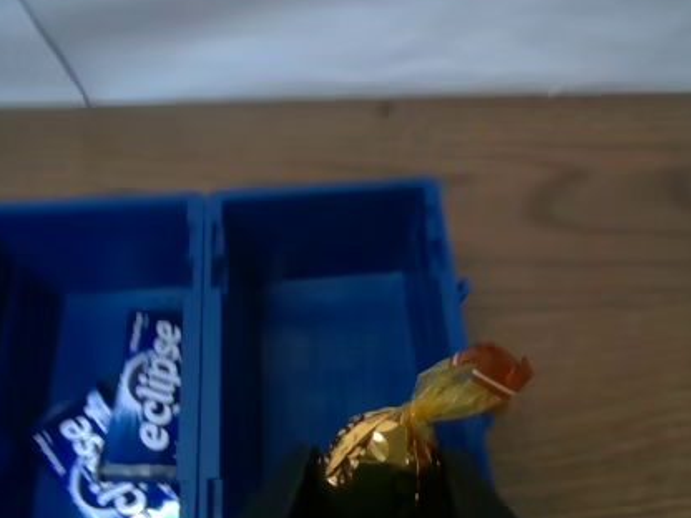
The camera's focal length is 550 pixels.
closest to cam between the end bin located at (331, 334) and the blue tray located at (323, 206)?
The blue tray
